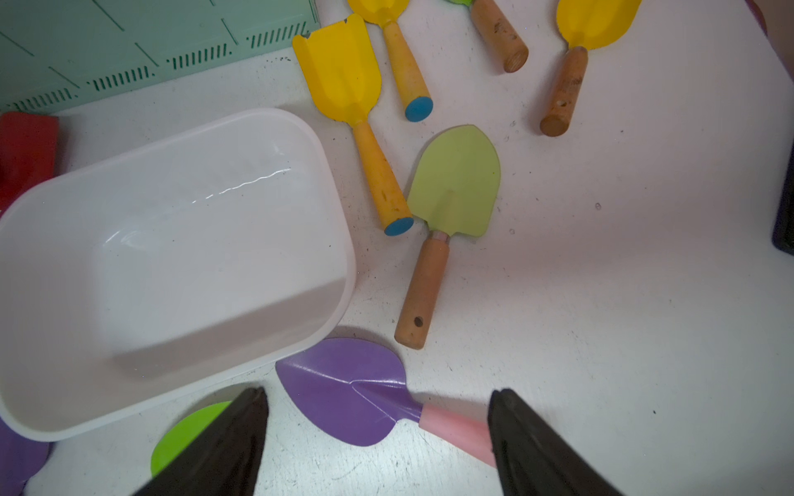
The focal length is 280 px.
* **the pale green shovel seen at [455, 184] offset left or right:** 6.3 centimetres to the right.
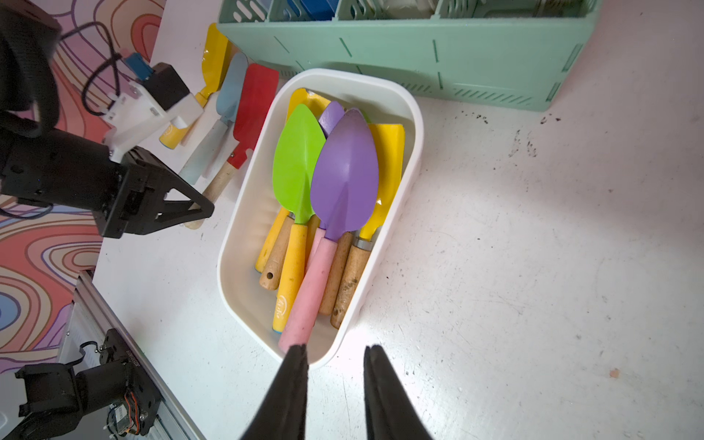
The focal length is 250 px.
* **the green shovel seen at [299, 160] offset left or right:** 4.4 centimetres to the left.
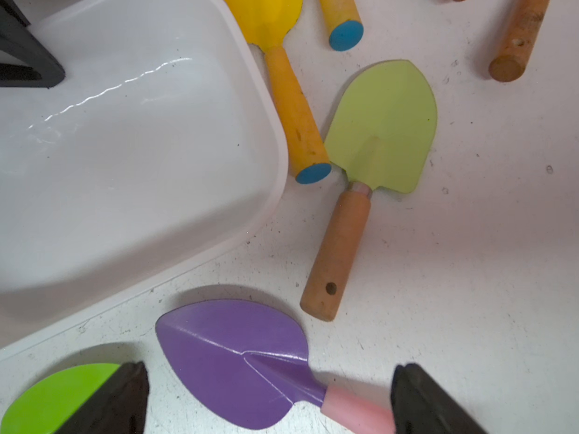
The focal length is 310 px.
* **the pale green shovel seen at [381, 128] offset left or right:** 7.8 centimetres to the right.
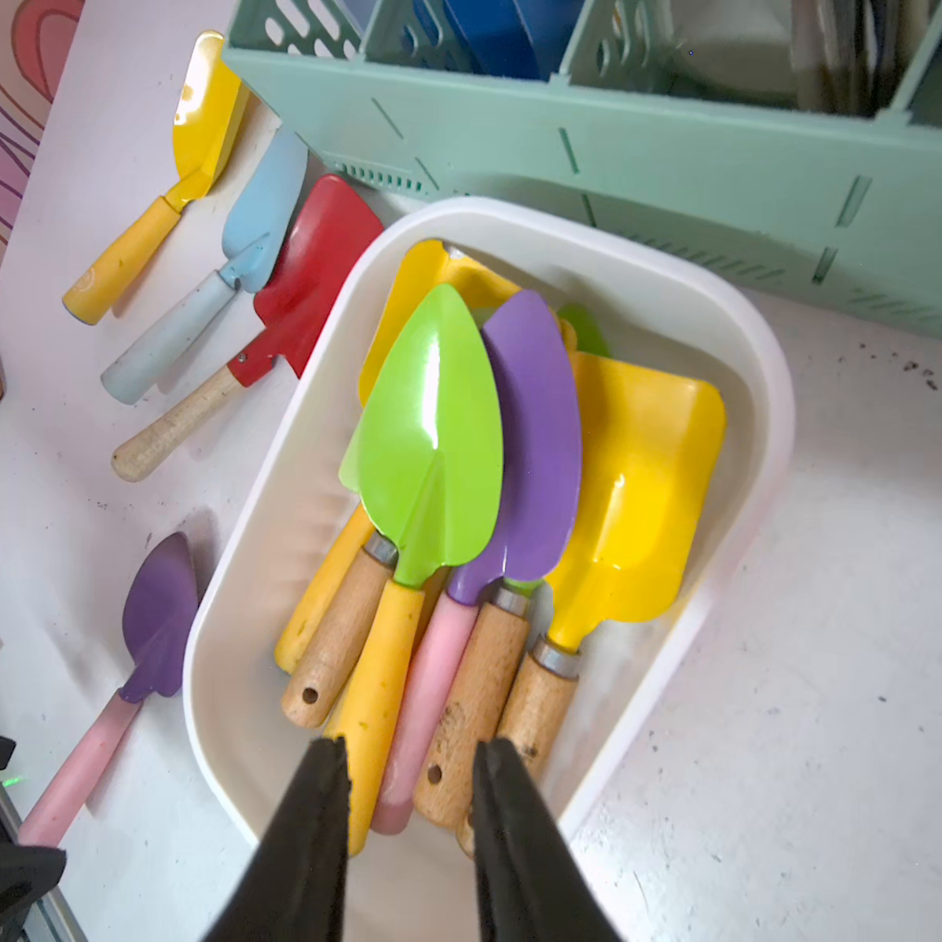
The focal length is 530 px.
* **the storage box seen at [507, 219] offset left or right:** 2.9 centimetres to the right.
